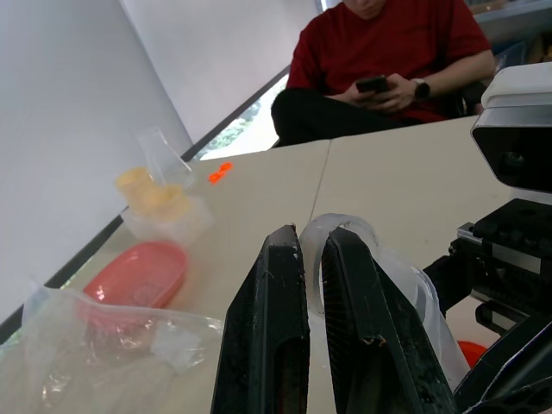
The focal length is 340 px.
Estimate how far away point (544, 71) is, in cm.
11.9
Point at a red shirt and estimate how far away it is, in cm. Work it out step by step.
Pixel: (385, 43)
Edges: (294, 57), (475, 23)
Span in pixels = √((475 − 294)² + (57 − 23)²) = 184 px
Actual span ≈ 53.1 cm
Depth = focal length × actual span ÷ span in pixels = 340 × 53.1 ÷ 184 = 98.1 cm
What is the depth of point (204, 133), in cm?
107.8
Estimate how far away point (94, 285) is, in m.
0.444
